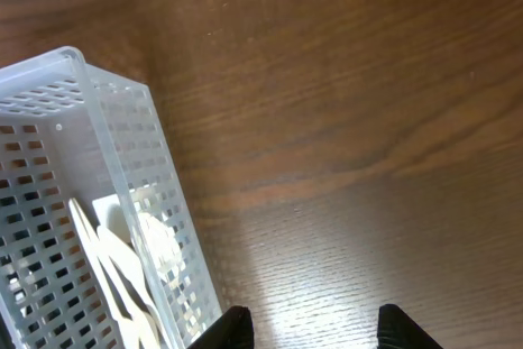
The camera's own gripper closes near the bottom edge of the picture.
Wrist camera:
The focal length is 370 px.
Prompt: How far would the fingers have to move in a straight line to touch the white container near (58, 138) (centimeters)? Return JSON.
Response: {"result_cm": 32.2}

